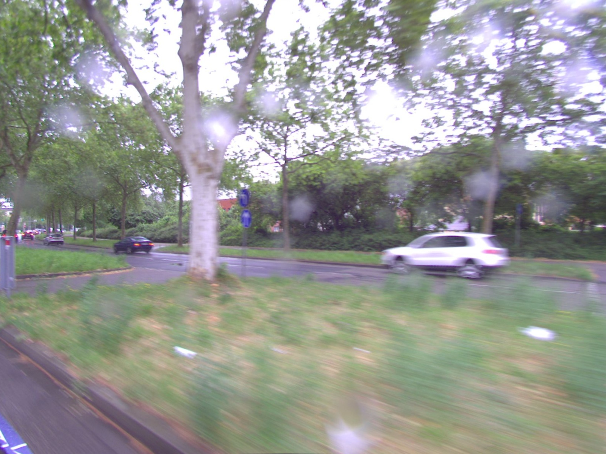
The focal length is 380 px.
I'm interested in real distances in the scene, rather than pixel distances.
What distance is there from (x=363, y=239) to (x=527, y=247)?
14.0m

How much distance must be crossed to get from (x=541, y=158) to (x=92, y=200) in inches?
2081

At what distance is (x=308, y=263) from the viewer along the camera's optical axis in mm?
20965

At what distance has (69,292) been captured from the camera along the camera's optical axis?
347 inches

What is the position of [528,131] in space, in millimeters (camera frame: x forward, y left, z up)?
(16481, -9573, 3956)

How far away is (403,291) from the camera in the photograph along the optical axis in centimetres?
922

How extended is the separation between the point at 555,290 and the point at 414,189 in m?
18.5

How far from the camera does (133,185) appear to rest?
38.2 meters

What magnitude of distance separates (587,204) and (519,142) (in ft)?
20.4

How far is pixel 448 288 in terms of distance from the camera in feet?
25.0

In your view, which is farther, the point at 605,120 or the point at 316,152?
the point at 316,152

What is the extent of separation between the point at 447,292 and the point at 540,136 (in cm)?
1484

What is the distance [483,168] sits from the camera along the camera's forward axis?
70.5 ft

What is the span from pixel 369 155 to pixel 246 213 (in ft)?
34.3

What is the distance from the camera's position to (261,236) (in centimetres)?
4020

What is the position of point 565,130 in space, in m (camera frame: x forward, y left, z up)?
(18.14, -12.19, 4.38)

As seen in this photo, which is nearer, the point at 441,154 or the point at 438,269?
the point at 438,269

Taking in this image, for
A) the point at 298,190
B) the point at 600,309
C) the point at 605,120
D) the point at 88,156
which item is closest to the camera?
the point at 600,309

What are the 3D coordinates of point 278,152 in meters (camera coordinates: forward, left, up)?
(27.92, 1.84, 5.37)

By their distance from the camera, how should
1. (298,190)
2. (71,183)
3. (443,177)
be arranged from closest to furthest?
(443,177)
(298,190)
(71,183)

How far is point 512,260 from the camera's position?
1277cm

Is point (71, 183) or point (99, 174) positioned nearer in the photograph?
point (99, 174)

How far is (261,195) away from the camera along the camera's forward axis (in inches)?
1344
